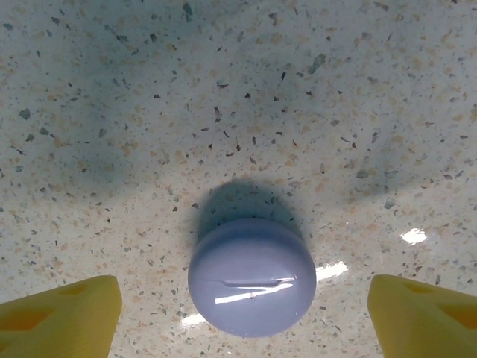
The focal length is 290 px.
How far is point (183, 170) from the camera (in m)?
0.114
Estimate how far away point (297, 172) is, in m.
0.112
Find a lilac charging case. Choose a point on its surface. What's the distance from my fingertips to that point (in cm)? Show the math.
Where the fingertips would meet: pixel (243, 290), depth ≈ 9.3 cm
Lilac charging case: pixel (252, 275), depth ≈ 10.2 cm
Forward = object depth - fingertip depth = 10.2 - 9.3 = 0.9 cm
Right of the fingertips ≈ 0.3 cm
Down from the fingertips ≈ -0.2 cm
Distance = sqrt(forward^2 + right^2 + down^2) = sqrt(0.9^2 + 0.3^2 + (-0.2)^2) = 1.0 cm
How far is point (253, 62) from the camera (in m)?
0.101
